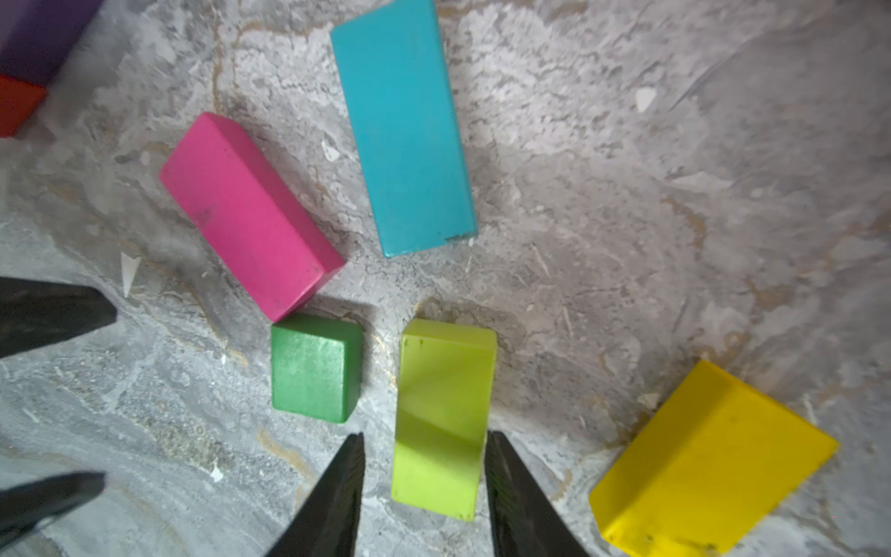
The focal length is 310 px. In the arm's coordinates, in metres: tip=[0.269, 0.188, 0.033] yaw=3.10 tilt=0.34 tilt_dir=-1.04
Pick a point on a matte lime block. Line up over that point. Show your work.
Matte lime block: at (447, 362)
Where the gripper would land: (432, 446)
Error right in the image ≈ 0.004 m
Error up in the image ≈ 0.025 m
Image right, in the arm's axes = (cos(yaw), sin(yaw)) = (cos(3.10), sin(3.10)) = (-0.999, 0.042)
Image up, in the arm's axes = (-sin(yaw), cos(yaw)) = (-0.042, -0.999)
Move = error right × image right + error up × image up = 0.004 × (-0.999, 0.042) + 0.025 × (-0.042, -0.999) = (-0.005, -0.025) m
Target = tip + move = (0.269, 0.188) + (-0.005, -0.025) = (0.264, 0.163) m
Length of the move = √((-0.005)² + (-0.025)²) = 0.025 m
Lined up to begin with (within 0.02 m)? 0.025 ≥ 0.02, so no
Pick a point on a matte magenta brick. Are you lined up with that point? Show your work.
Matte magenta brick: at (221, 178)
Where the gripper would land: (432, 446)
Error right in the image ≈ -0.070 m
Error up in the image ≈ 0.076 m
Image right, in the arm's axes = (cos(yaw), sin(yaw)) = (cos(3.10), sin(3.10)) = (-0.999, 0.042)
Image up, in the arm's axes = (-sin(yaw), cos(yaw)) = (-0.042, -0.999)
Move = error right × image right + error up × image up = -0.070 × (-0.999, 0.042) + 0.076 × (-0.042, -0.999) = (0.067, -0.079) m
Target = tip + move = (0.269, 0.188) + (0.067, -0.079) = (0.336, 0.109) m
Length of the move = √(0.067² + (-0.079)²) = 0.104 m
Lined up (within 0.02 m)? 0.104 ≥ 0.02, so no
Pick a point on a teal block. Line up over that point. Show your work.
Teal block: at (388, 45)
Where the gripper would land: (432, 446)
Error right in the image ≈ -0.013 m
Error up in the image ≈ 0.108 m
Image right, in the arm's axes = (cos(yaw), sin(yaw)) = (cos(3.10), sin(3.10)) = (-0.999, 0.042)
Image up, in the arm's axes = (-sin(yaw), cos(yaw)) = (-0.042, -0.999)
Move = error right × image right + error up × image up = -0.013 × (-0.999, 0.042) + 0.108 × (-0.042, -0.999) = (0.008, -0.108) m
Target = tip + move = (0.269, 0.188) + (0.008, -0.108) = (0.277, 0.080) m
Length of the move = √(0.008² + (-0.108)²) = 0.108 m
Lined up to begin with (within 0.02 m)? 0.108 ≥ 0.02, so no
